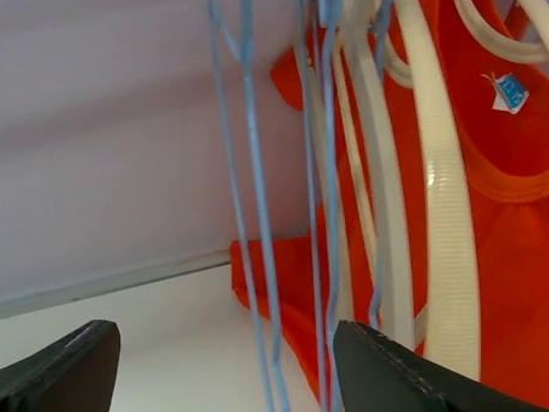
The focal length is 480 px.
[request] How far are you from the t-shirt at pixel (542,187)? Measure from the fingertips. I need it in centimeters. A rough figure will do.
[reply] It measures 17 centimetres.
